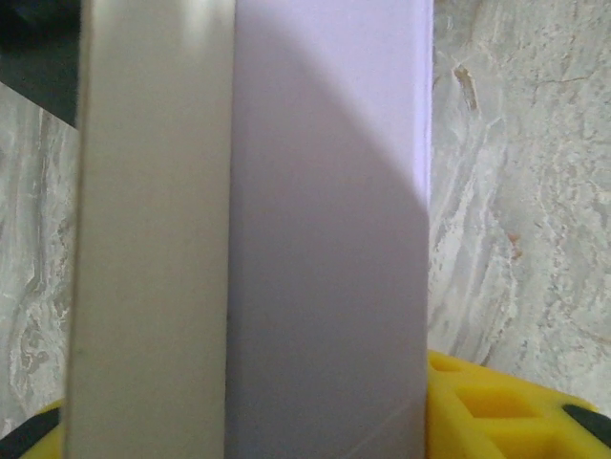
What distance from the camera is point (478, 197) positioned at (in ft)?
0.59

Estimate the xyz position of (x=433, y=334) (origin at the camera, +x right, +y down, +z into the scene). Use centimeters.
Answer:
(6.2, 5.2, 18.6)

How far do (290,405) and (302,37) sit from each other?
0.06m

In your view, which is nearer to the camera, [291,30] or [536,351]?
[291,30]

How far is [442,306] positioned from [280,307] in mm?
143

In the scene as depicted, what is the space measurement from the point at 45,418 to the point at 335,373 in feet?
0.16

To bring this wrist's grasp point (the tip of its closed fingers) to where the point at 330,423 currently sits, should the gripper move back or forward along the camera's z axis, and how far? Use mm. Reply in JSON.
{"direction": "back", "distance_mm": 30}

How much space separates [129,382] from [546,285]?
0.17 m

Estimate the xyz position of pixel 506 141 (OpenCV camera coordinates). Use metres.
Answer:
(0.093, -0.042, 0.175)

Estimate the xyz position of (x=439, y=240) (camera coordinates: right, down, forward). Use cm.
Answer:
(6.5, 0.5, 18.7)

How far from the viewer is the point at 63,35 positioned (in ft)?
0.34

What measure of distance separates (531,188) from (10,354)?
47.4cm

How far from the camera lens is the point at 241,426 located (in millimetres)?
62

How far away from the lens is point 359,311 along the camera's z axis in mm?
65

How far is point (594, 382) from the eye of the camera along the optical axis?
15.5 cm

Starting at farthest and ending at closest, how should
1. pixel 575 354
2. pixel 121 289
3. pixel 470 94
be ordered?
pixel 470 94 → pixel 575 354 → pixel 121 289

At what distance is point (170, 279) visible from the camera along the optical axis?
52mm

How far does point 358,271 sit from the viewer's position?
0.07 meters

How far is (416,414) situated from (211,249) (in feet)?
0.15

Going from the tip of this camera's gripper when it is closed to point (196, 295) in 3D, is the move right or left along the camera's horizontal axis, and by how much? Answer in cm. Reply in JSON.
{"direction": "left", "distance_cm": 1.8}

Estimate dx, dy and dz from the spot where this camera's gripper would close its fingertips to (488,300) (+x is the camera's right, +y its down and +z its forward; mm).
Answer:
(83, -2, 83)

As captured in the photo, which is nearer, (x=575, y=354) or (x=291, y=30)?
(x=291, y=30)

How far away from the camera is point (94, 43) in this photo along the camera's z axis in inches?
1.86

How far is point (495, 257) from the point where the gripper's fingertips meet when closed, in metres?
0.12

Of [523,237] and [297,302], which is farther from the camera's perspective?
[523,237]

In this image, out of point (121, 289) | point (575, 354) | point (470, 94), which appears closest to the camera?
point (121, 289)

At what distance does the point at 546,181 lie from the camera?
0.547 feet
